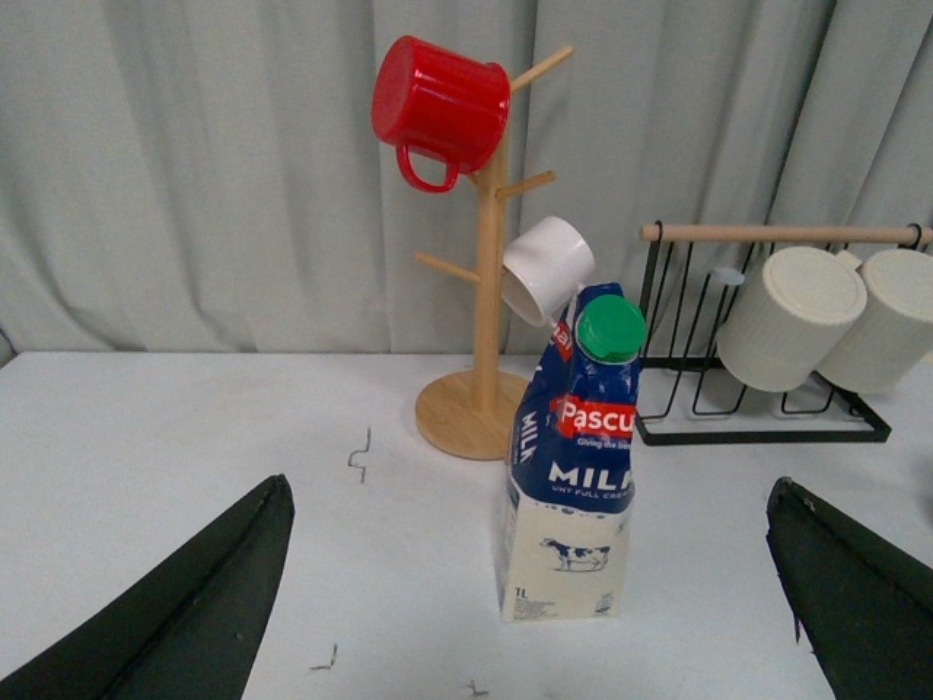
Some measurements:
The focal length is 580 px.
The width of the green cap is 29 mm.
